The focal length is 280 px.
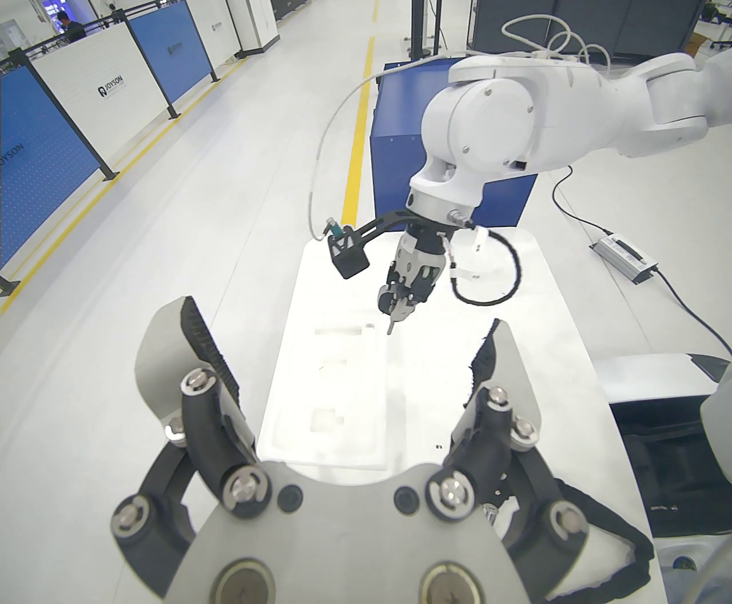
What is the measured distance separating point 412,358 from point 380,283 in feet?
0.661

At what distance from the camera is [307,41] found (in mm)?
5052

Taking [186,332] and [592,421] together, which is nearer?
[186,332]

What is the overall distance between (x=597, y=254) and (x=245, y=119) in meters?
3.529

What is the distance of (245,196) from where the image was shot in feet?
6.814

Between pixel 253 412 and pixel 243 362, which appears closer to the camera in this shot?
pixel 253 412

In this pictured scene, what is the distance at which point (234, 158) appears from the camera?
249.4 centimetres

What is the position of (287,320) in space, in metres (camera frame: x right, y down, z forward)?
(-0.133, 0.027, 0.582)

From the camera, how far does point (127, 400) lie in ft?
3.978

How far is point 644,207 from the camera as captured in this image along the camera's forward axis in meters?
1.507

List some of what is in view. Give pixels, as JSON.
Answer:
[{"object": "chain", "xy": [639, 543]}]

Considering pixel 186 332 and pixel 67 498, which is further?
pixel 67 498

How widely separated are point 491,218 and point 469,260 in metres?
0.194

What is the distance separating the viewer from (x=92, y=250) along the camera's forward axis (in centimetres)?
195.5

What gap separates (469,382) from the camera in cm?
48.9

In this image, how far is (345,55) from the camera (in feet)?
13.166

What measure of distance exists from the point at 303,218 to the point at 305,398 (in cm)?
155.6

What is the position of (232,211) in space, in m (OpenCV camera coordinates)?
(-0.865, -0.700, 1.983)
